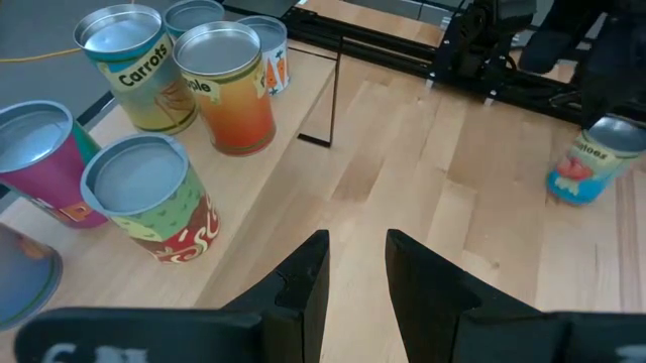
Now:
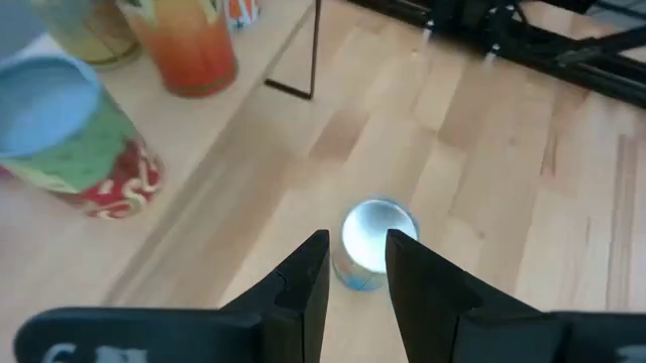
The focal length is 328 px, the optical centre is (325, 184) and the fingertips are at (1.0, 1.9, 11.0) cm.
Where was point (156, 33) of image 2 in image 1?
[217, 108]
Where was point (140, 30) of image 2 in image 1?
[205, 107]
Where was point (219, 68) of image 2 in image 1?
[262, 130]
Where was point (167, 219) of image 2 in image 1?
[224, 260]
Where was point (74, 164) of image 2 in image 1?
[166, 218]
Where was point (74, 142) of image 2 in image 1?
[169, 201]
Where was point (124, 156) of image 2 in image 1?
[198, 209]
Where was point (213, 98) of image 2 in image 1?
[256, 155]
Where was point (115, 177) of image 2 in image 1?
[190, 227]
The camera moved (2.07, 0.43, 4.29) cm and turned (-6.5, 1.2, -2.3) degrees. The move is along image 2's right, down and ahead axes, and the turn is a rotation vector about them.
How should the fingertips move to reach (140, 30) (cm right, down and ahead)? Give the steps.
In image 1: (205, 107)
Lens distortion: small
Corrected for the turn = (205, 107) rotated by (6.5, -1.2, 2.3) degrees = (197, 61)
Parallax in x = 197 − 140 = 57 px
Pixels from centre = 197 − 325 = -128 px
Depth = (focal length × move right − pixels from centre × move ahead) / parallax = (328 × 2.07 − (-128) × 4.29) / 57 = (678.96 − (-549.12)) / 57 = 1228.08 / 57 = 21.5 cm
Right of the camera ≈ -12.3 cm
Down from the camera ≈ -10.3 cm
Offset = (right, down, depth) − fingertips = (-12.3, -10.3, 21.5) − (1.0, 1.9, 11.0) = (-13.3, -12.2, 10.5) cm
Would closing now pinch that exact spot? no
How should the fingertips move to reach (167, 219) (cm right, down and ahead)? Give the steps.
In image 1: (224, 260)
Lens distortion: small
Corrected for the turn = (224, 260) rotated by (6.5, -1.2, 2.3) degrees = (216, 218)
Parallax in x = 216 − 167 = 49 px
Pixels from centre = 216 − 325 = -109 px
Depth = (focal length × move right − pixels from centre × move ahead) / parallax = (328 × 2.07 − (-109) × 4.29) / 49 = (678.96 − (-467.61)) / 49 = 1146.57 / 49 = 23.4 cm
Right of the camera ≈ -11.5 cm
Down from the camera ≈ 2.5 cm
Offset = (right, down, depth) − fingertips = (-11.5, 2.5, 23.4) − (1.0, 1.9, 11.0) = (-12.5, 0.6, 12.4) cm
Would closing now pinch that exact spot? no
